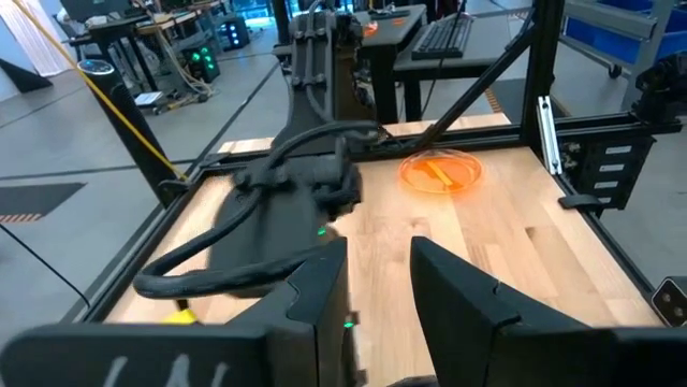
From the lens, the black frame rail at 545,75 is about 65 cm away.
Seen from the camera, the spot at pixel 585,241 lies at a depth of 50 cm.
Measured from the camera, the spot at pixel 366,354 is 42 cm away.
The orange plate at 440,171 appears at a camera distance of 70 cm.
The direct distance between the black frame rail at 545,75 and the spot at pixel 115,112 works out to 135 cm.
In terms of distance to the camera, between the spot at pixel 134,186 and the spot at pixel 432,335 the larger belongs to the spot at pixel 134,186.
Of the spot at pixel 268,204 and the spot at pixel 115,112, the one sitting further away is the spot at pixel 115,112.
